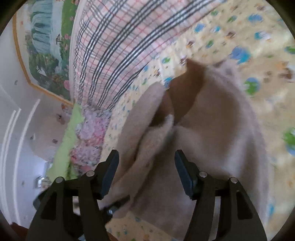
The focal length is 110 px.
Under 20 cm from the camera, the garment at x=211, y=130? yes
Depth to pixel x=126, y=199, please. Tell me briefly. Approximately 13.6 cm.
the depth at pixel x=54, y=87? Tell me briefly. Close to 106.1 cm.
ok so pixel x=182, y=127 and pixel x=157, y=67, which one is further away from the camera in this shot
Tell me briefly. I'd go with pixel x=157, y=67.
